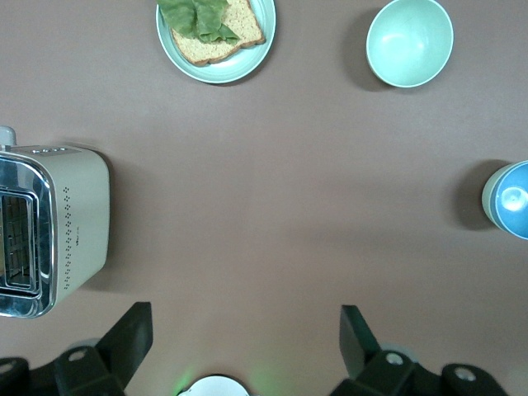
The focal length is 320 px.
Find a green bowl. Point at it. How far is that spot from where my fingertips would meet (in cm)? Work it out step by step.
Where the fingertips would meet: pixel (246, 322), depth: about 16.4 cm
Green bowl: pixel (409, 39), depth: about 53.7 cm
Ahead = object depth - fingertip depth = 53.7 - 16.4 = 37.3 cm
Right of the fingertips: about 25.3 cm
Down from the fingertips: about -33.7 cm
Straight-line distance = sqrt(ahead^2 + right^2 + down^2) = sqrt(37.3^2 + 25.3^2 + (-33.7)^2) = 56.3 cm
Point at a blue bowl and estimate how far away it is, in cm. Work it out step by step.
Position in the image: (505, 194)
Edge pixels: (504, 167), (504, 230)
Size in pixels = 230 - 167 = 63 px
Physical size: about 10.9 cm
Depth = focal length * physical size / size in pixels = 320 * 10.9 / 63 = 55.4 cm
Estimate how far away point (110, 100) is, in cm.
58.3
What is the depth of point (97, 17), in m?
0.553
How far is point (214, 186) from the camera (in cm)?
61.3
